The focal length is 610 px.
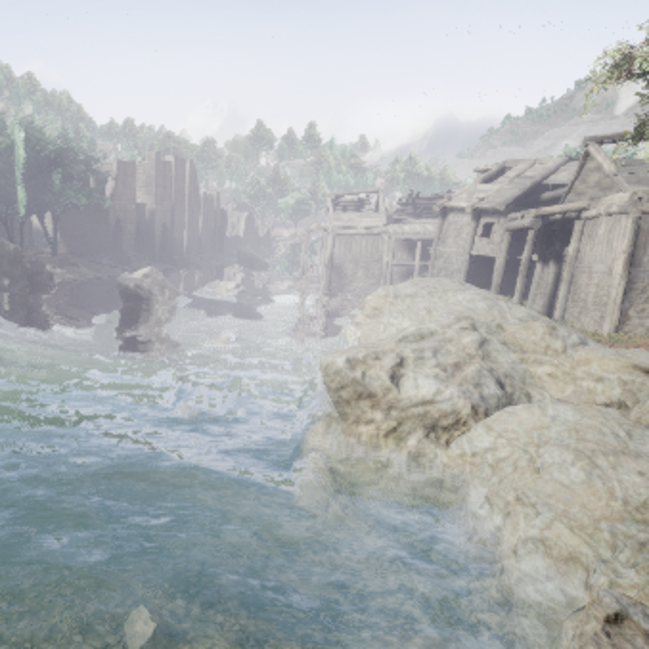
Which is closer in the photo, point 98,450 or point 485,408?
point 485,408

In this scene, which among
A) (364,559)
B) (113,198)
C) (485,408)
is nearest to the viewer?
(364,559)

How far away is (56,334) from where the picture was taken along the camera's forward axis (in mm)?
29908

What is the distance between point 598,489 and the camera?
34.8ft

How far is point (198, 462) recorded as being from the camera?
15397 millimetres

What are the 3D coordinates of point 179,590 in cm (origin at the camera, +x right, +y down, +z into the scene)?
(-233, 429, 924)

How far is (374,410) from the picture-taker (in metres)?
14.4

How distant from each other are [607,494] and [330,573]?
494 cm

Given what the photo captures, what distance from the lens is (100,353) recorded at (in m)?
27.2

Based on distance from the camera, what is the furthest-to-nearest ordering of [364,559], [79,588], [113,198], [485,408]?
[113,198] > [485,408] > [364,559] > [79,588]

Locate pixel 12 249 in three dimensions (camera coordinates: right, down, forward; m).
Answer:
(-19.74, -4.72, 36.47)

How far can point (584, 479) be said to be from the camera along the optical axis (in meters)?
10.8

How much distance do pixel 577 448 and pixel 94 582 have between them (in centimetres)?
864

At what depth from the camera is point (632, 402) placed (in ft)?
48.2

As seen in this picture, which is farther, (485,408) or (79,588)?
(485,408)

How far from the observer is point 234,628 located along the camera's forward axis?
846 centimetres

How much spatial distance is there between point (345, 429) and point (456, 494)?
2.91m

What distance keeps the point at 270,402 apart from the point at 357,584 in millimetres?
11706

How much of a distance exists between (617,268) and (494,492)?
18317 mm

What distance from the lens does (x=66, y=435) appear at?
1629 cm

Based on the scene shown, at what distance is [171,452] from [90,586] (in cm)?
705

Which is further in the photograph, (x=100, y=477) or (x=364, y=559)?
(x=100, y=477)

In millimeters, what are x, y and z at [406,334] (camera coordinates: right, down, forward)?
(2014, 332, 16676)
